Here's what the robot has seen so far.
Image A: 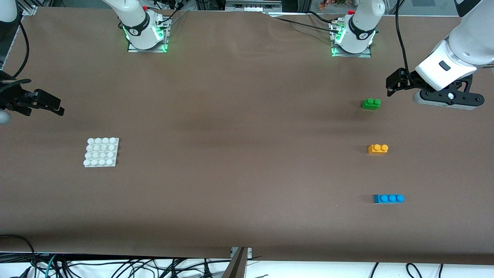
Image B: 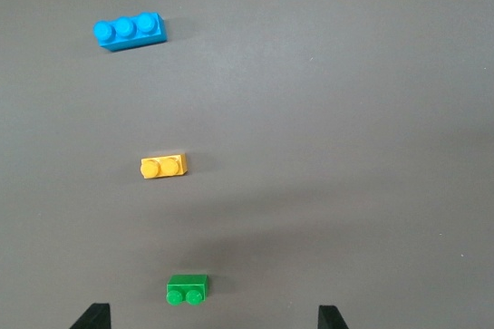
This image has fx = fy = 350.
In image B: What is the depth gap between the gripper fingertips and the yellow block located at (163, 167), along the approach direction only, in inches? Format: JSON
{"estimate_in": 15}
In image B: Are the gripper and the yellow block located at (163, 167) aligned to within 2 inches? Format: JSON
{"estimate": false}
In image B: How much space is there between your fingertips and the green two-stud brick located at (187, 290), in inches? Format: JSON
{"estimate_in": 17}
